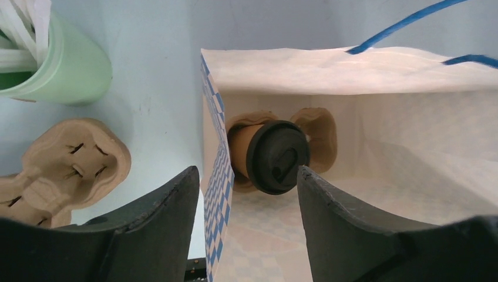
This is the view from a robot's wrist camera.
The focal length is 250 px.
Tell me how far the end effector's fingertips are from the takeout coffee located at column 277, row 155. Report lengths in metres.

0.136 m

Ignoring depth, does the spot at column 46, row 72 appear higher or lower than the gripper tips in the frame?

higher

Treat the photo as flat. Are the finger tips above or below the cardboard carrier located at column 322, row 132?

below

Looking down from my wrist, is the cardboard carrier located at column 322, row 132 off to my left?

no

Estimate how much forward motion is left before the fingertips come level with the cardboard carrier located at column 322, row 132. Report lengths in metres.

0.195 m

